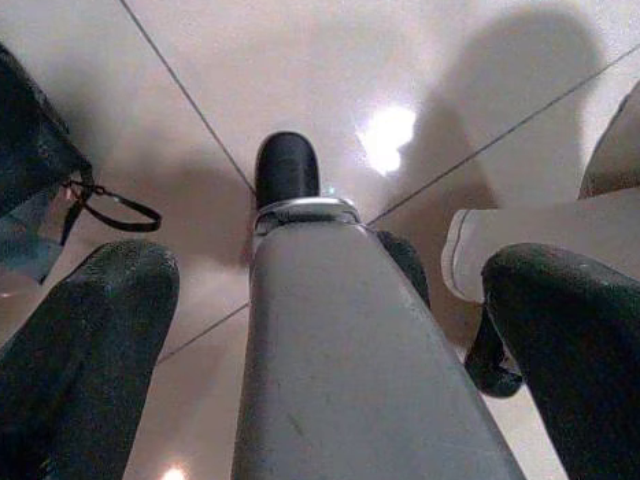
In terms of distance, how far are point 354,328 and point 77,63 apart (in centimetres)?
54.1

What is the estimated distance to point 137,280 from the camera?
0.087 meters

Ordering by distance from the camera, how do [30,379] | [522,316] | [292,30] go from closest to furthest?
[30,379]
[522,316]
[292,30]

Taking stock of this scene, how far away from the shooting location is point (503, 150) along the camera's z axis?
62.7cm

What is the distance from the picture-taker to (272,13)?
580 mm

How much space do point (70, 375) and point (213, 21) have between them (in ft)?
1.900

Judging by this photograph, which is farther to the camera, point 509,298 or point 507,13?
point 507,13

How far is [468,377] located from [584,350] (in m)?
0.077

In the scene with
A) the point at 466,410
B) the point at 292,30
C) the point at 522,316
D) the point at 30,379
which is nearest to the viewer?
the point at 30,379

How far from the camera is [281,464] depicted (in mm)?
115

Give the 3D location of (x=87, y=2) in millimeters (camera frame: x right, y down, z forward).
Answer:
(-248, -253, 567)

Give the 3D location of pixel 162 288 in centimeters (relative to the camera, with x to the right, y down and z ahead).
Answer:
(-2.9, 0.9, 10.1)

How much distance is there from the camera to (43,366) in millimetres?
64

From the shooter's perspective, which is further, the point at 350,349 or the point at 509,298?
the point at 350,349

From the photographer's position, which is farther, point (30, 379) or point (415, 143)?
point (415, 143)

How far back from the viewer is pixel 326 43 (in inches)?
23.20

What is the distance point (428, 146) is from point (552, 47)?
170 millimetres

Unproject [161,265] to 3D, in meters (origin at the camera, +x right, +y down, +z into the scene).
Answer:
(-0.029, 0.005, 0.101)

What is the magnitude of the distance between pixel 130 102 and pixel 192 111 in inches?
2.66

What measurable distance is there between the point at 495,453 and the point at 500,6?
574mm

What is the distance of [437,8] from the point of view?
0.588m

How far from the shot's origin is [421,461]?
118mm

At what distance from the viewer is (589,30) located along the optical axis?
603 millimetres
